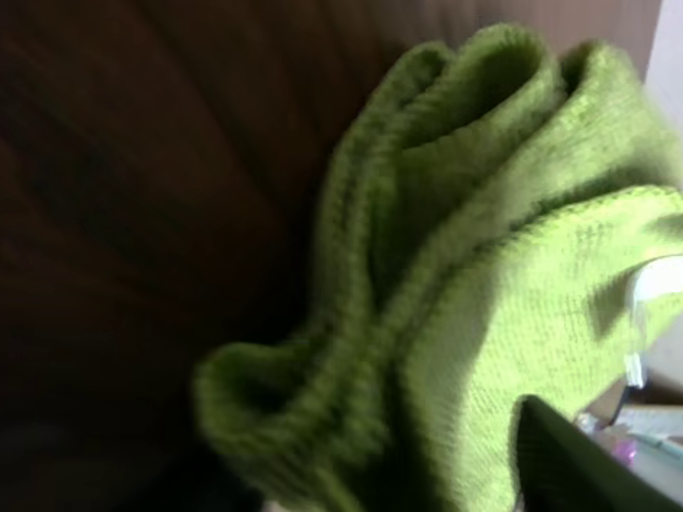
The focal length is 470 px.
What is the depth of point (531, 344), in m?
0.110
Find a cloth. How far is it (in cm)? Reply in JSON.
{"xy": [502, 198], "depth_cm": 7.8}
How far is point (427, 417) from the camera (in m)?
0.076
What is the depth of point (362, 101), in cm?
9.0
